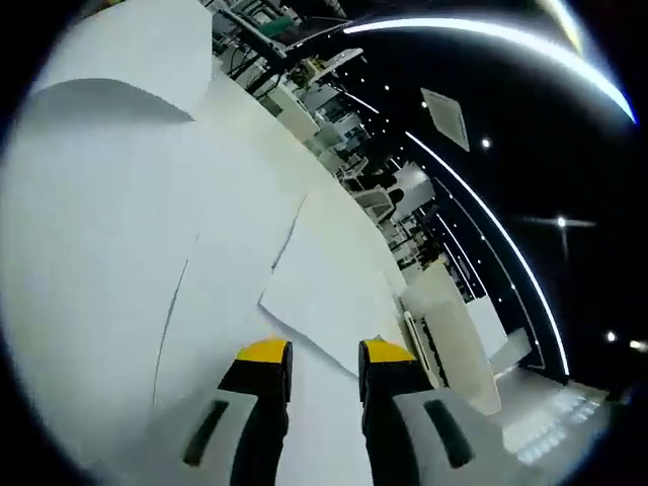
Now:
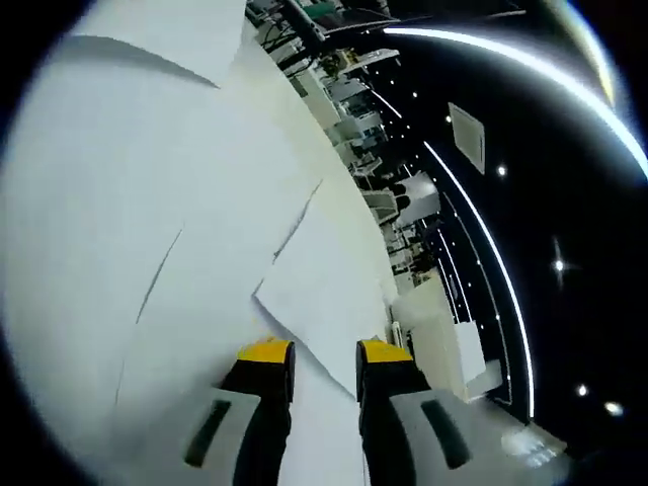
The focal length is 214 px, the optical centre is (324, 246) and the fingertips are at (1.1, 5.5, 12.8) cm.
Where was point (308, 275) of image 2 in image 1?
[308, 283]
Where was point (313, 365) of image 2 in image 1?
[324, 359]
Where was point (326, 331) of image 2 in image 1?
[333, 329]
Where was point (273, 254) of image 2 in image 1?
[271, 267]
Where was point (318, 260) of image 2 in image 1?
[317, 269]
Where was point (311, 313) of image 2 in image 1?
[316, 315]
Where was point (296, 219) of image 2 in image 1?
[286, 234]
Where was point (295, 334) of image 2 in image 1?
[302, 333]
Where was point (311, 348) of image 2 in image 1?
[319, 345]
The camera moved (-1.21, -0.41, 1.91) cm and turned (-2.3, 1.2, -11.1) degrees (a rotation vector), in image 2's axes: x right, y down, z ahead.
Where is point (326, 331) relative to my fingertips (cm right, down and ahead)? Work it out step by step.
Same point in image 1: (333, 329)
Lens distortion: small
With the camera's turn undone = (333, 329) rotated by (2.3, -1.2, 11.1) degrees = (313, 319)
Shift in x = 313 − 326 = -13 px
Pixels from centre = 313 − 324 = -11 px
Depth = (focal length × move right − pixels from centre × move ahead) / shift = (214 × (-1.21) − (-11) × 1.91) / (-13) = (-258.94 − (-21.01)) / (-13) = -237.93 / (-13) = 18.3 cm
Right of the camera ≈ 0.2 cm
Down from the camera ≈ 7.8 cm
Offset = (right, down, depth) − fingertips = (0.2, 7.8, 18.3) − (1.1, 5.5, 12.8) = (-0.9, 2.3, 5.5) cm
Would closing now pinch that exact spot? no
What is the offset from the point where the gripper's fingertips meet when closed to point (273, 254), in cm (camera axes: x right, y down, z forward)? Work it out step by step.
Same point in image 1: (271, 267)
Lens distortion: small
With the camera's turn undone = (271, 267) rotated by (2.3, -1.2, 11.1) degrees = (264, 247)
Shift in x = 264 − 273 = -9 px, too small to triangulate
Estimated depth ≈ 14.4 cm
Right of the camera = (x − centre x) × depth / focal length = (273 − 324) × 14.4 / 214 = -3.4 cm
Down from the camera = (y − centre y) × depth / focal length = (254 − 246) × 14.4 / 214 = 0.5 cm
Offset = (right, down, depth) − fingertips = (-3.4, 0.5, 14.4) − (1.1, 5.5, 12.8) = (-4.5, -5.0, 1.6) cm
Would closing now pinch that exact spot? no
